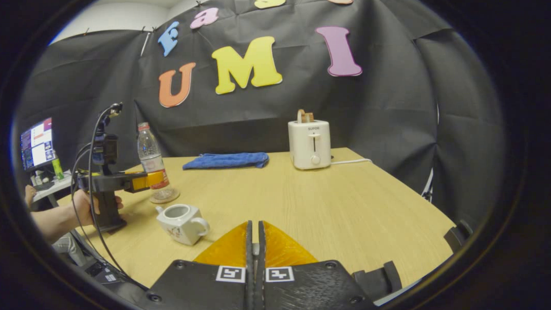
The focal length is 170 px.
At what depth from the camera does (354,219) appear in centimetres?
24.1

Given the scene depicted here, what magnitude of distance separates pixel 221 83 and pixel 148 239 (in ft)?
2.684

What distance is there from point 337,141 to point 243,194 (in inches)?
20.79

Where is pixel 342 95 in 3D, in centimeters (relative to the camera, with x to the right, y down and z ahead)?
(29.4, -28.4, 63.0)

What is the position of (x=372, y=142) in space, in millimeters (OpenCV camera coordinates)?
(443, -62, 656)

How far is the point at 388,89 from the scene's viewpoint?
0.550 metres

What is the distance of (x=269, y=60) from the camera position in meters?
0.664

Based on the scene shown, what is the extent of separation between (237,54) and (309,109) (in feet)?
1.622

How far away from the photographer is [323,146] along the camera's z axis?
50.4 centimetres

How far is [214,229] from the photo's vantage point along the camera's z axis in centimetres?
24.8

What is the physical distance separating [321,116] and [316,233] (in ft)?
1.921

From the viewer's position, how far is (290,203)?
1.097 feet

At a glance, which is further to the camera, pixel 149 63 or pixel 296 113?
pixel 149 63

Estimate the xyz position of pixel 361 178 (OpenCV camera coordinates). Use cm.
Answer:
(24.0, 7.3, 41.0)

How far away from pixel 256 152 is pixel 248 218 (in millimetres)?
533

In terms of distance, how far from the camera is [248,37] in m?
0.652

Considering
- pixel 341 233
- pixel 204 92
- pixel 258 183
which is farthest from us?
pixel 204 92

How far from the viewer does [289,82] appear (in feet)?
2.195

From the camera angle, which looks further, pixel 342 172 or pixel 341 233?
pixel 342 172

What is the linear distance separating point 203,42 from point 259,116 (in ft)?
2.255

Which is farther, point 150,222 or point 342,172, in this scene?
point 342,172

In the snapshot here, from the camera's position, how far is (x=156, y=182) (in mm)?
296

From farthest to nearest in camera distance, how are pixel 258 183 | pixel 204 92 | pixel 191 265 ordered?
1. pixel 204 92
2. pixel 258 183
3. pixel 191 265
